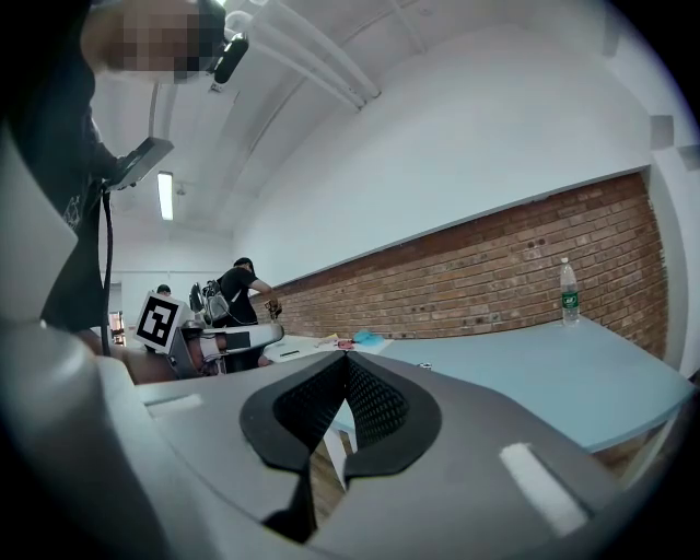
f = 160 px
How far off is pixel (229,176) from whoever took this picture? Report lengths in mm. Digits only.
1961
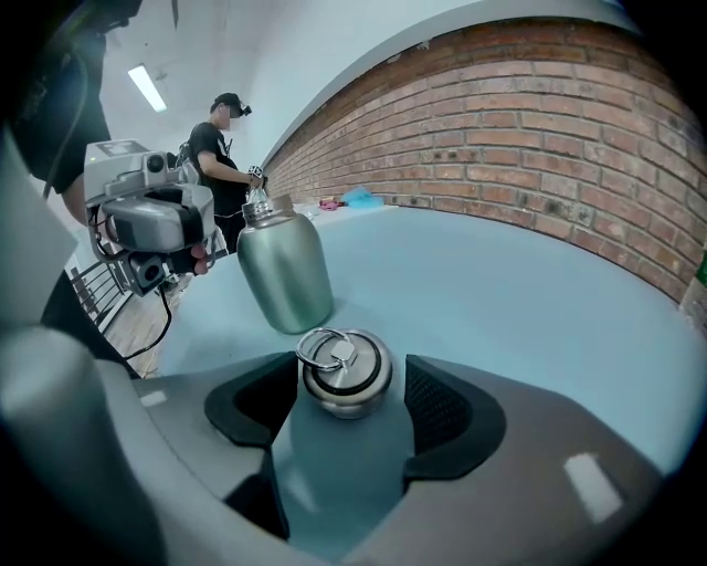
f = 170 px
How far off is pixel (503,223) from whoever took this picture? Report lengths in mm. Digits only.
386
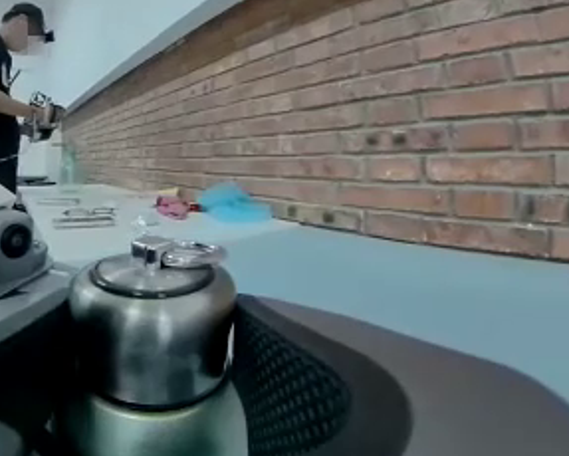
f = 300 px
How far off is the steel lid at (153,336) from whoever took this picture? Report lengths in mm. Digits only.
73
